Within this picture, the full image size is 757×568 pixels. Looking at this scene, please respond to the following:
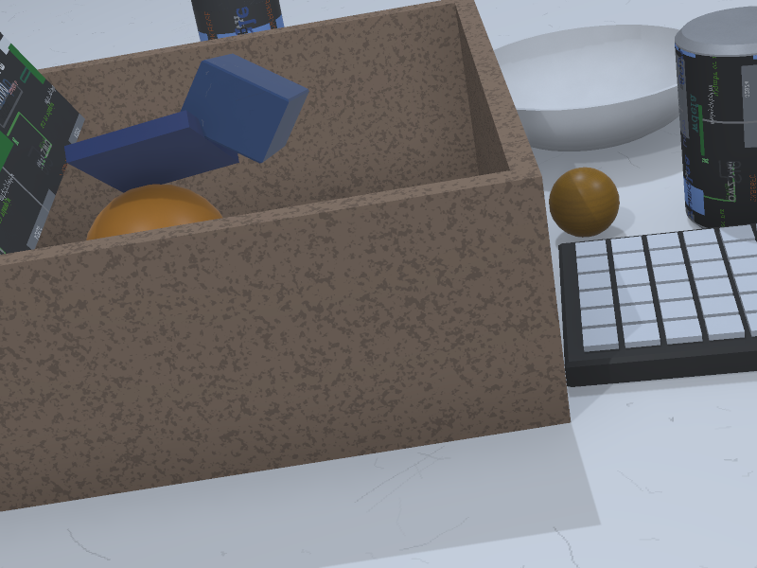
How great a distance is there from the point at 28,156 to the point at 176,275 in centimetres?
18.6

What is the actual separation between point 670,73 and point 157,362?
493 millimetres

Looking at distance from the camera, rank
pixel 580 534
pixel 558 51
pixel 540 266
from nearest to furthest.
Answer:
pixel 580 534
pixel 540 266
pixel 558 51

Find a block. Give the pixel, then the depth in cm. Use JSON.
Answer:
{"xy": [244, 106], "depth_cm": 65.4}

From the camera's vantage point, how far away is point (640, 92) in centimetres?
92.3

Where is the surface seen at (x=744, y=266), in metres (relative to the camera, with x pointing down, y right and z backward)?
(-0.009, 0.182, -0.653)

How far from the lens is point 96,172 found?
678 millimetres

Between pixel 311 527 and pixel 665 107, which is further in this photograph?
pixel 665 107

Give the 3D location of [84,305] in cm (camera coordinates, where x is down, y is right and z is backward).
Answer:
(0.9, -12.4, -55.2)

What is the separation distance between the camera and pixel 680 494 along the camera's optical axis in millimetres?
527

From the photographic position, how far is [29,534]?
1.895 feet

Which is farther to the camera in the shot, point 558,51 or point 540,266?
point 558,51

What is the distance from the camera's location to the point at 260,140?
65.7 centimetres

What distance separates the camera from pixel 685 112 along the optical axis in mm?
707

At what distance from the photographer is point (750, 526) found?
1.649 ft

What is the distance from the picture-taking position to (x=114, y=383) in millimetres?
569

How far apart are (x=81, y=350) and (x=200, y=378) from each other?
0.170ft

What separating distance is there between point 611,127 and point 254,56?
225 mm

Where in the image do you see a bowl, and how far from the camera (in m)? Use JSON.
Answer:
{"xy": [589, 80], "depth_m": 0.946}
